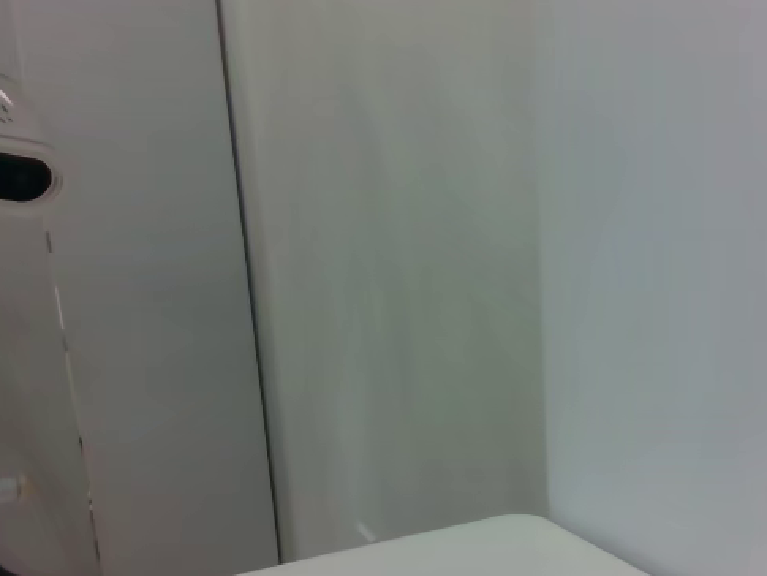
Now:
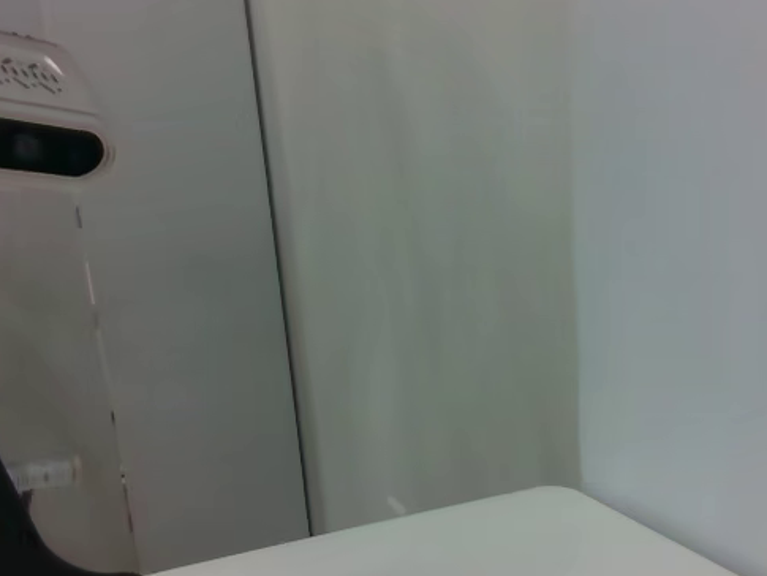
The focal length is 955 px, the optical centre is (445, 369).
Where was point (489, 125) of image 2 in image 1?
[457, 156]
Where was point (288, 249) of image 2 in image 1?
[259, 274]
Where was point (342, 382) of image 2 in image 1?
[312, 407]
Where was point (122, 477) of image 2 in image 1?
[89, 502]
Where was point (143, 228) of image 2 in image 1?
[113, 252]
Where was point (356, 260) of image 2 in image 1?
[327, 286]
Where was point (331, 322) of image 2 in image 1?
[301, 347]
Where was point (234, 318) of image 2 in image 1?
[205, 343]
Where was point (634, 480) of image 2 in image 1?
[594, 507]
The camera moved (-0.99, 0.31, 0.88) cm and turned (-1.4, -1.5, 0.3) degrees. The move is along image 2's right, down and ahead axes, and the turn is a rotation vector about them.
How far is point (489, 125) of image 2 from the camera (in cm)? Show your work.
Same point in image 1: (457, 156)
Lens distortion: small
Without the rotation = (457, 156) rotated by (1.4, 1.5, -0.3) degrees = (481, 131)
Disparity in x = 481 - 489 = -8 px, too small to triangulate
Depth ≈ 116.1 cm
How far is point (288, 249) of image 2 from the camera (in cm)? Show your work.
Same point in image 1: (259, 274)
Lens distortion: small
Without the rotation = (259, 274) rotated by (1.4, 1.5, -0.3) degrees = (284, 252)
Disparity in x = 284 - 288 = -4 px, too small to triangulate
Depth ≈ 197.9 cm
